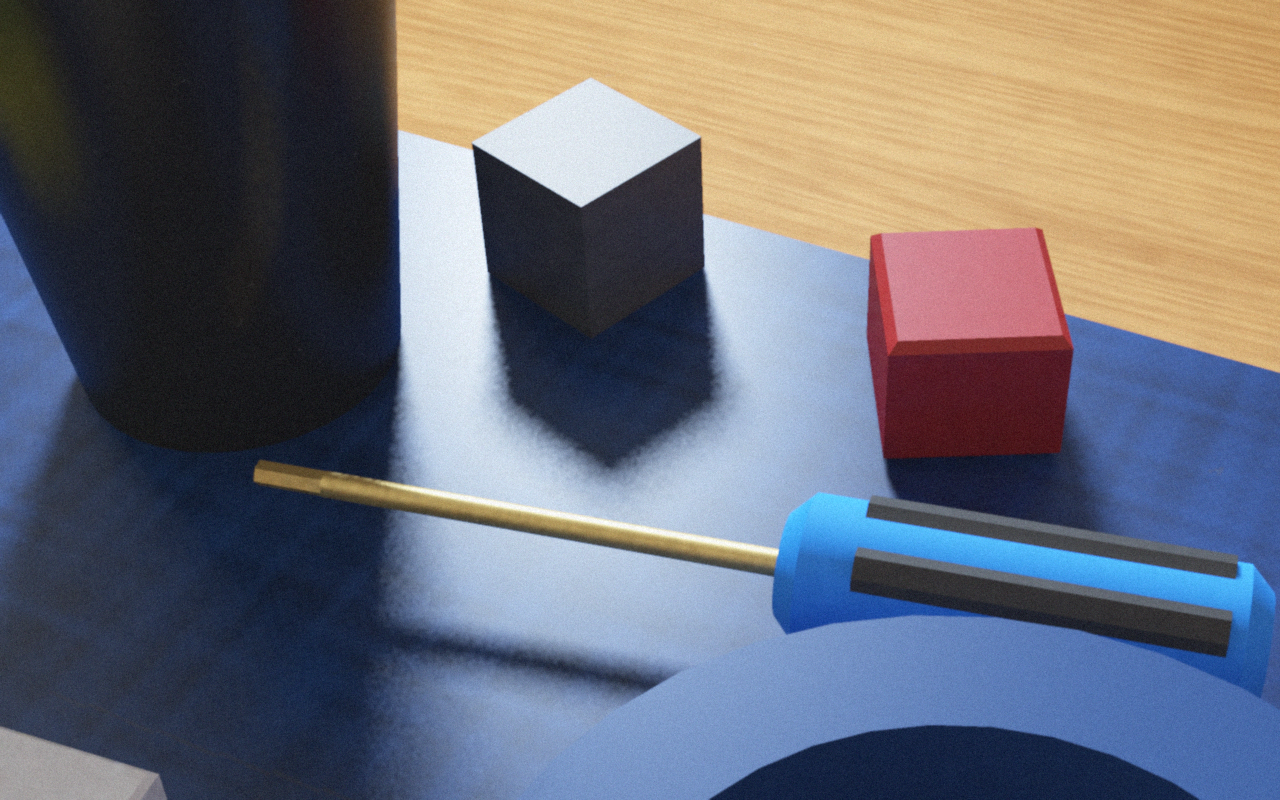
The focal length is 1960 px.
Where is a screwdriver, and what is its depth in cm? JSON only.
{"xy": [920, 568], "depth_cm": 23.7}
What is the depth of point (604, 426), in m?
0.289
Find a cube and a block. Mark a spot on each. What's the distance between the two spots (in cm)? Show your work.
Cube: pixel (591, 205), depth ≈ 29.0 cm
Block: pixel (967, 343), depth ≈ 26.7 cm
Difference in the image plane ≈ 5.6 cm
Depth difference = 29.0 − 26.7 = 2.3 cm
Distance = √(difference in the image plane² + depth difference²) = √(5.6² + 2.3²) = 6.1 cm
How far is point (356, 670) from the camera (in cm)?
25.6
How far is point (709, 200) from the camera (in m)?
1.431
